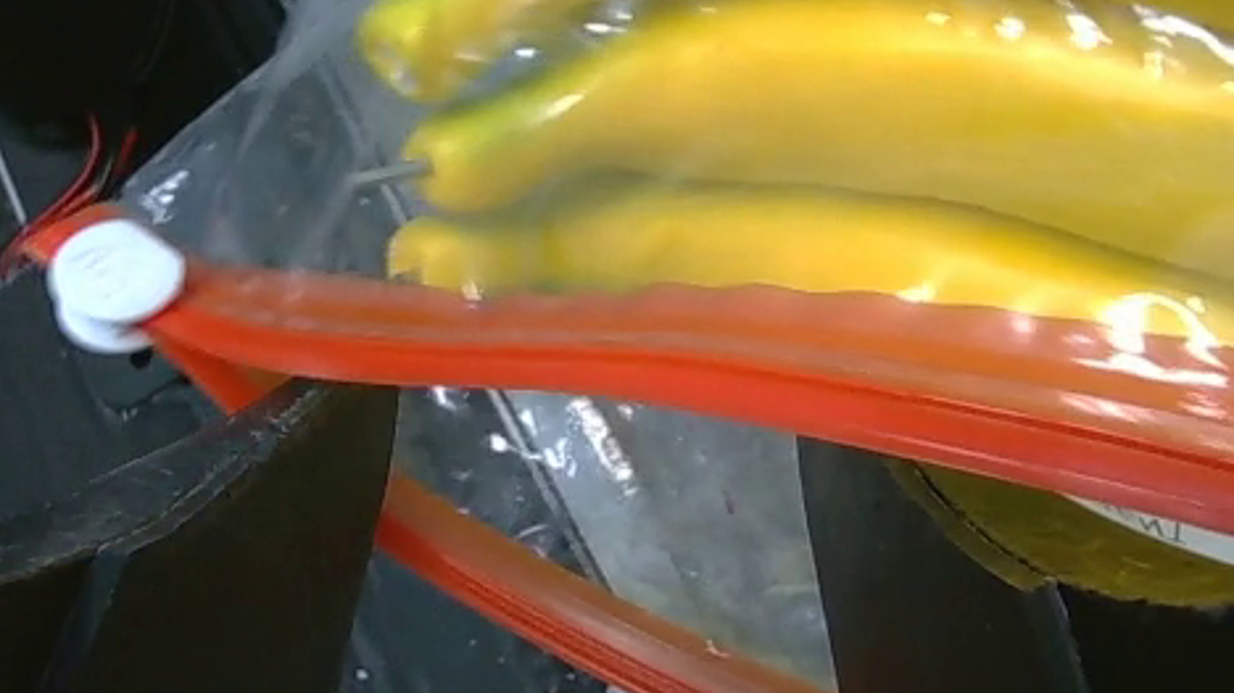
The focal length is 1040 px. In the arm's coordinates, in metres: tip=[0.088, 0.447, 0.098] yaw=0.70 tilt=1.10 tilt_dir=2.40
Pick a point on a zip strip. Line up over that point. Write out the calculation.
Zip strip: at (818, 367)
Where the gripper would land: (590, 370)
Offset right in the image: about 0.036 m
Offset up in the image: about -0.004 m
Image right, in the arm's axes = (cos(yaw), sin(yaw)) = (cos(0.70), sin(0.70)) = (0.765, 0.644)
Image up, in the arm's axes = (-sin(yaw), cos(yaw)) = (-0.644, 0.765)
Move = offset right * image right + offset up * image up = 0.036 * (0.765, 0.644) + (-0.004) * (-0.644, 0.765) = (0.030, 0.020) m
Goal = tip + move = (0.088, 0.447) + (0.030, 0.020) = (0.118, 0.467) m
Distance to move = sqrt(0.030^2 + 0.020^2) = 0.036 m
Already lined up (within 0.02 m)? 0.036 >= 0.02, so no
